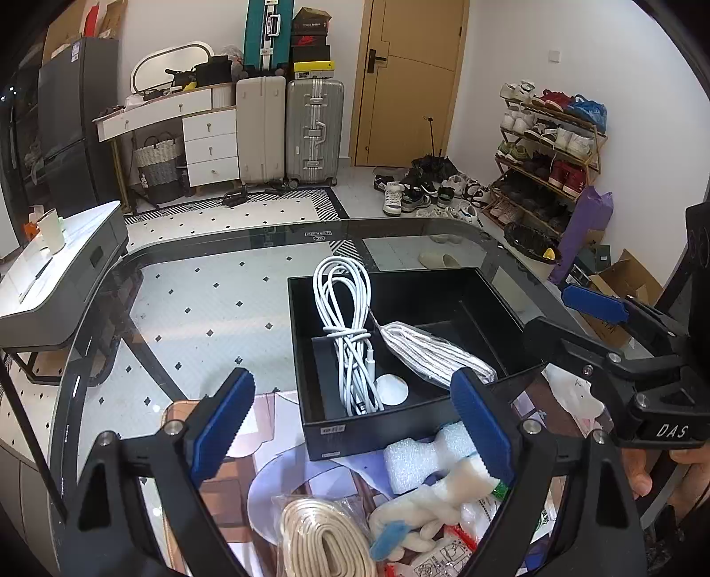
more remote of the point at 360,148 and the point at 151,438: the point at 360,148
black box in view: yes
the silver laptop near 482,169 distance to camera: no silver laptop in view
